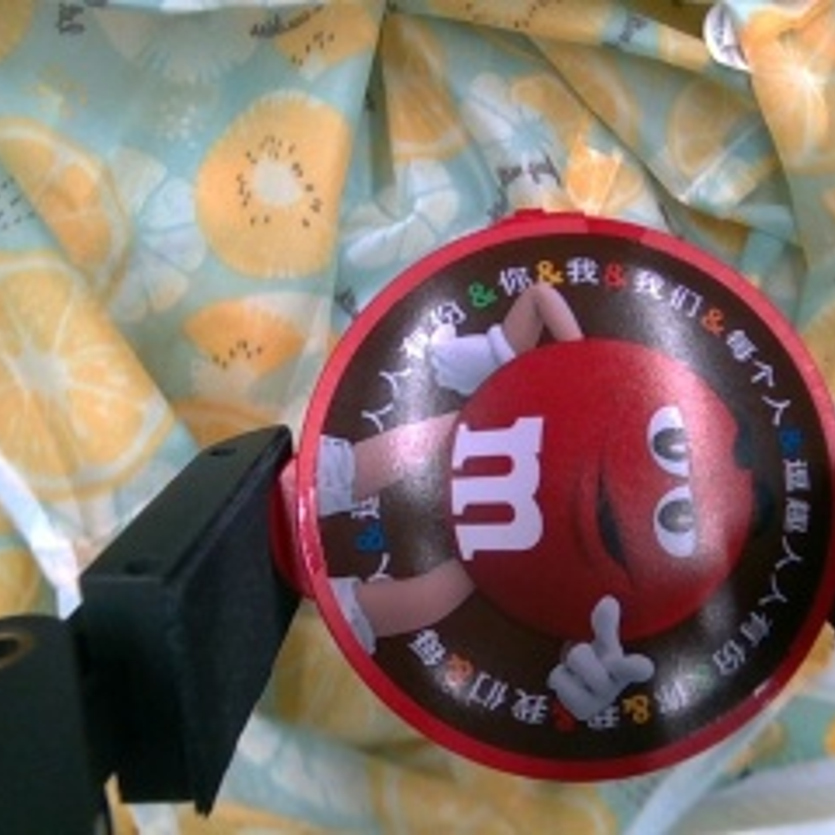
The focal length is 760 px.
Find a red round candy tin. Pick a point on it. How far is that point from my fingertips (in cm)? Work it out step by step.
Where the fingertips would meet: pixel (548, 475), depth: about 11.2 cm
Red round candy tin: pixel (565, 488), depth: about 8.5 cm
Ahead = object depth - fingertip depth = 8.5 - 11.2 = -2.7 cm
Right of the fingertips: about 0.0 cm
Down from the fingertips: about 0.0 cm
Straight-line distance = sqrt(ahead^2 + right^2 + down^2) = sqrt((-2.7)^2 + 0.0^2 + 0.0^2) = 2.7 cm
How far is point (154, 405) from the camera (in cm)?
16.2
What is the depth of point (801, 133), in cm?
19.5
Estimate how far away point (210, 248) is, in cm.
19.3
